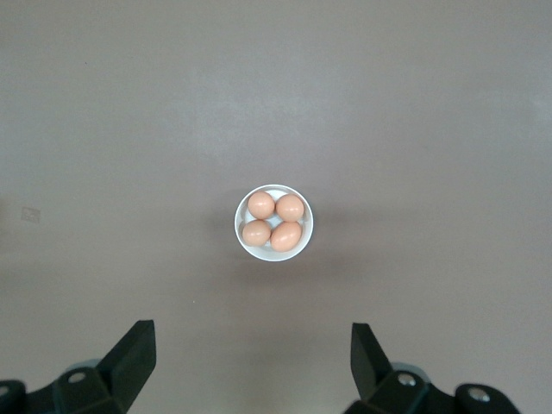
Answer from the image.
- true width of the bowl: 12.2 cm
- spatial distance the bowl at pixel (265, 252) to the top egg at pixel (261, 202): 8.3 cm
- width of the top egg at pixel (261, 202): 4.2 cm
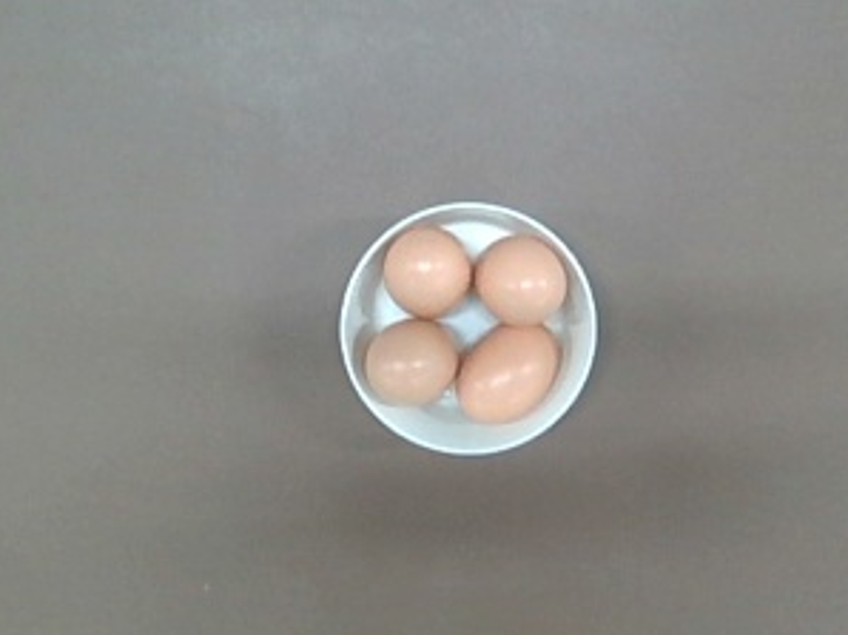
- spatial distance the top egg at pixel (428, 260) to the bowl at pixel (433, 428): 8.4 cm
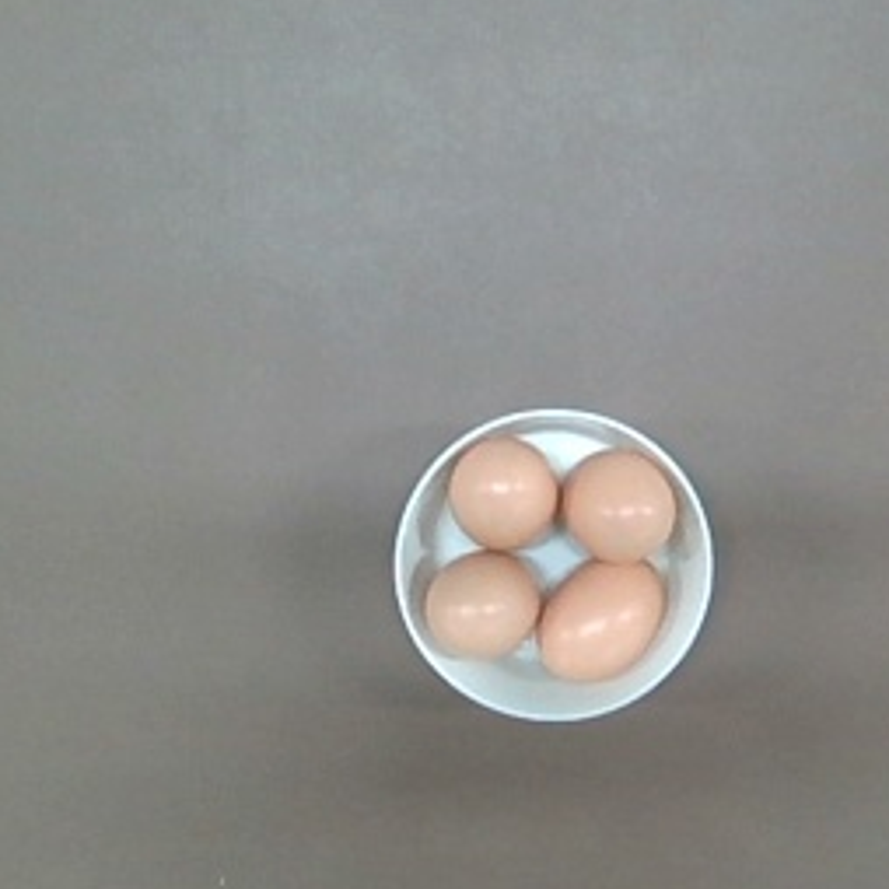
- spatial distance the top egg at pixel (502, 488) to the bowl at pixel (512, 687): 8.1 cm
